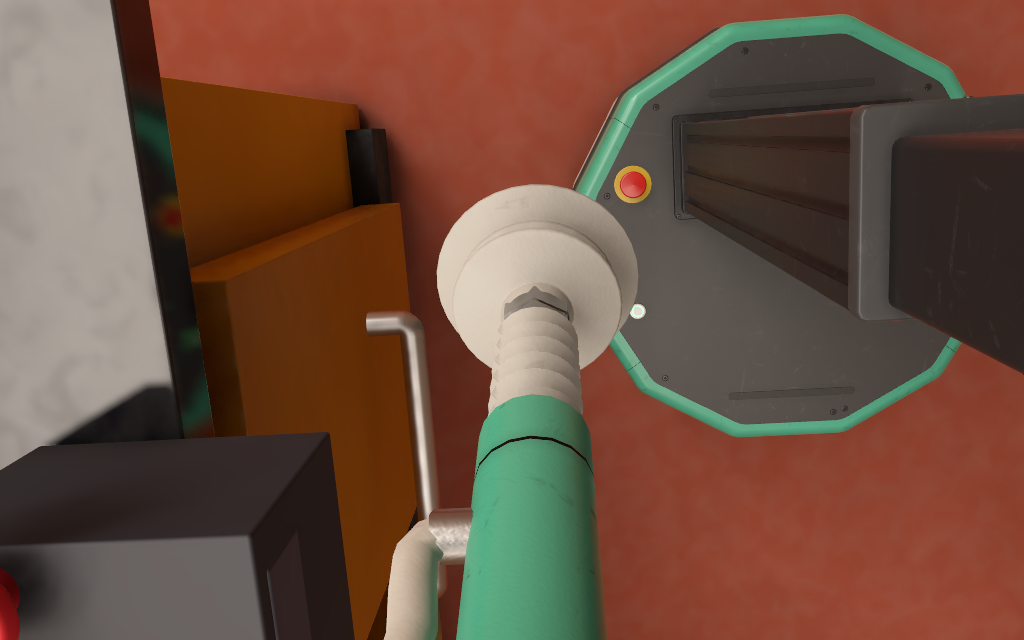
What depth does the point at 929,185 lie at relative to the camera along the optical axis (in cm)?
39.2

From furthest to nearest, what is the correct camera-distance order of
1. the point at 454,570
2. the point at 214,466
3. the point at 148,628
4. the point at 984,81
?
1. the point at 454,570
2. the point at 984,81
3. the point at 214,466
4. the point at 148,628

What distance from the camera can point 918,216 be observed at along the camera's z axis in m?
0.41

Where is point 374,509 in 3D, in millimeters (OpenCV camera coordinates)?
(-161, 221, 996)

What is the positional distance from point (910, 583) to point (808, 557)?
0.18 m

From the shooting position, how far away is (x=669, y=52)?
129.3cm

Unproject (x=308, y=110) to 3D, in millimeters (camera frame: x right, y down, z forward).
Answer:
(-254, -262, 1065)

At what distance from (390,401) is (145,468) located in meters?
0.71

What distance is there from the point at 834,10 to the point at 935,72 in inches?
10.83

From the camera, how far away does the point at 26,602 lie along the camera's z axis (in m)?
0.34

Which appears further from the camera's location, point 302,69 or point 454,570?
point 454,570

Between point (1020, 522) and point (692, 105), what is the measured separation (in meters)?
0.94

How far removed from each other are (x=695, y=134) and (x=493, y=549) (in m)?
0.91

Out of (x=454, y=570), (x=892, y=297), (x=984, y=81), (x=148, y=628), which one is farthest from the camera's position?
(x=454, y=570)

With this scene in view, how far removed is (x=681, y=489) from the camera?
4.734 feet

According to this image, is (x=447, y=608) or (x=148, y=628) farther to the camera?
(x=447, y=608)

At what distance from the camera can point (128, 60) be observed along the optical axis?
0.42 meters

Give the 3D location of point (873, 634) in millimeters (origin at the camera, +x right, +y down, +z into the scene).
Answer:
(628, 547, 1482)

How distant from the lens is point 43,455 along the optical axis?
0.44 m

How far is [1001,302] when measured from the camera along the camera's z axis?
0.33 meters

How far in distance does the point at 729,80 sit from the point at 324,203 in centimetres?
53.8

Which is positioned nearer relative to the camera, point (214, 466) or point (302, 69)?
point (214, 466)

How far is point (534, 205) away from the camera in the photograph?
179mm
